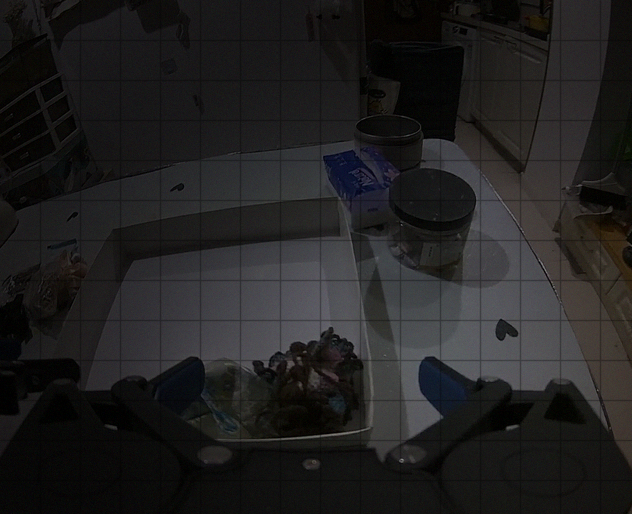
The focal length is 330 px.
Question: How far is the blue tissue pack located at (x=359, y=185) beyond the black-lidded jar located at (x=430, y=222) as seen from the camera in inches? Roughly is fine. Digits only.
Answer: 3

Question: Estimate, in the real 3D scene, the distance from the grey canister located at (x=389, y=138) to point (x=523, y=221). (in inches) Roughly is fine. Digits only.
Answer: 57

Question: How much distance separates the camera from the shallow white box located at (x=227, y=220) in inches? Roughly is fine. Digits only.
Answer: 16

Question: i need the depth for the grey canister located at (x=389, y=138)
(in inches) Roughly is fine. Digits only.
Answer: 19

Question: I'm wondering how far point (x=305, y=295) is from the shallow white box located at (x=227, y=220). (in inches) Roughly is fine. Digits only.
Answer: 6

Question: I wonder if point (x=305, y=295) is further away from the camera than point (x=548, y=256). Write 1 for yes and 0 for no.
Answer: 0

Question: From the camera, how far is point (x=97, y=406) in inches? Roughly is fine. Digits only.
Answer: 3

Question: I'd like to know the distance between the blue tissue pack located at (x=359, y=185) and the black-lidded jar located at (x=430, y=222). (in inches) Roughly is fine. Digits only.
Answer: 4

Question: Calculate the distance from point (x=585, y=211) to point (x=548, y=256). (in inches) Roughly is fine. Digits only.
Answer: 12

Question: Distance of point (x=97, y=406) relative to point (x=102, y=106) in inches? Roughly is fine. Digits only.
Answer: 56

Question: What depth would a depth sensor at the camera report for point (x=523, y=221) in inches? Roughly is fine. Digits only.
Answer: 60

